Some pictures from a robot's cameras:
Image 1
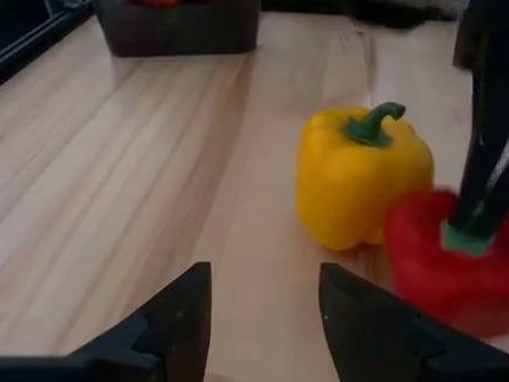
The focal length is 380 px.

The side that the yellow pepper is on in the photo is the right.
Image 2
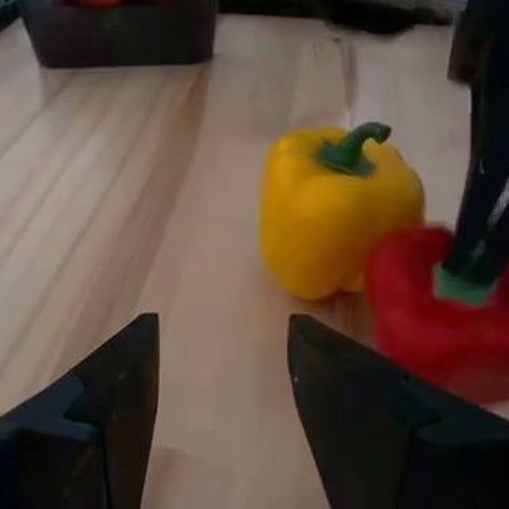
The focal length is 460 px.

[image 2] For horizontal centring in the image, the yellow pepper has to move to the left.
